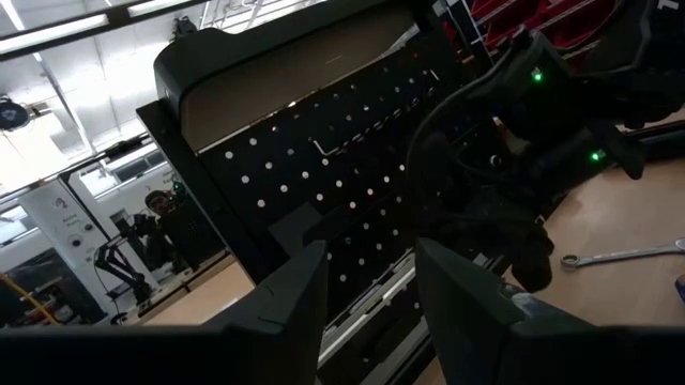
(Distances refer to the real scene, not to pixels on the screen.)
Query: Straight-line distance, point <497, 302> to point <181, 169>?
Result: 0.357 m.
Query: How much distance separates the camera from point <46, 111>?
Result: 3.879 m.
Query: From where the camera stands, is point <544, 241> or point <405, 51> closer?
Result: Point <544, 241>.
Query: Tell which is farther away: point <615, 305> or point <497, 302>.
Result: Point <615, 305>.
Query: How far back from the lens is point <11, 123>?
Result: 3.679 m.
Query: Report the depth value at point <181, 169>.
Result: 0.359 m.
